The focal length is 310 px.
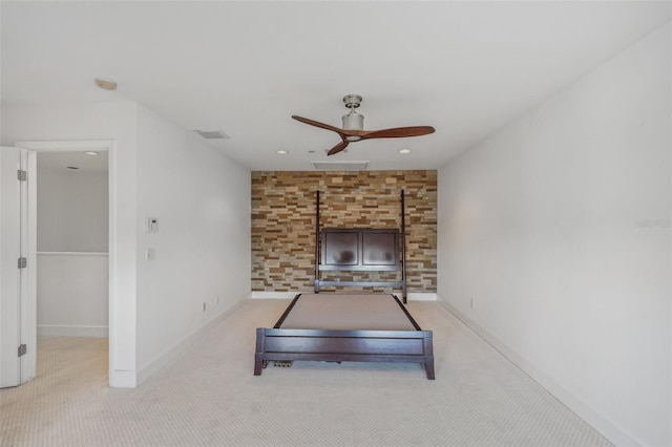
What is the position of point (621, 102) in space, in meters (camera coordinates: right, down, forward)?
(1.75, -0.74, 1.91)

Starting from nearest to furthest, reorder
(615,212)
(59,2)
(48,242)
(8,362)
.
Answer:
(59,2), (615,212), (8,362), (48,242)

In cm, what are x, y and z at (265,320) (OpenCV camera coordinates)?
(-103, 140, 450)

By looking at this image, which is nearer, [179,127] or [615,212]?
[615,212]

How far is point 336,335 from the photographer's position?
2.87 m

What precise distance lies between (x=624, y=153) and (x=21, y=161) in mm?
4540

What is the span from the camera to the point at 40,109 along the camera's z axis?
2707 millimetres

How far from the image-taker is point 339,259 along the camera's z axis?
215 inches

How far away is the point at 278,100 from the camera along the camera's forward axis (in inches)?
102

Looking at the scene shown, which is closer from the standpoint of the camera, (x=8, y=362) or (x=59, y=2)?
(x=59, y=2)

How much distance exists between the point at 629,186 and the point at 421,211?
3904 mm

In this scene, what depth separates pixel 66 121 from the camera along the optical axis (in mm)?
2693

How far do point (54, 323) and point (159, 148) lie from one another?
276 cm

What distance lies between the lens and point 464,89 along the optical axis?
239 cm

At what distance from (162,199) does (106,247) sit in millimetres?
3523

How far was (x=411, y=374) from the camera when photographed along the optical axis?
2887 millimetres

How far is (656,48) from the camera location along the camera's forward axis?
169 cm

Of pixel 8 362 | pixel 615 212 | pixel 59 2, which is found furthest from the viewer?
pixel 8 362

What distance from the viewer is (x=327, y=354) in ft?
9.36

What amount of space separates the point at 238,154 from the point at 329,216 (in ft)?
6.54

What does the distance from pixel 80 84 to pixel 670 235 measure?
3859mm

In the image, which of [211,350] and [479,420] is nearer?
[479,420]

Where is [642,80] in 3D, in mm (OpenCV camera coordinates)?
(1751, -820, 1780)
